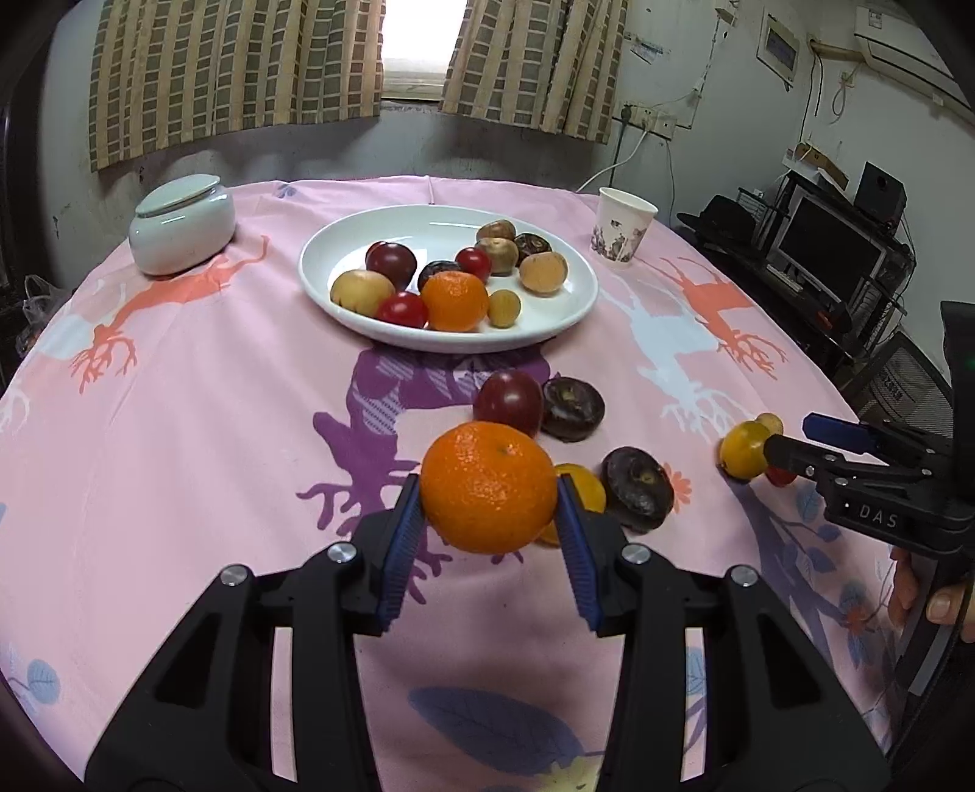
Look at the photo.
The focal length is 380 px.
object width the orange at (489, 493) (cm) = 4.1
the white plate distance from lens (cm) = 37.5
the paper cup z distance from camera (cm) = 36.0
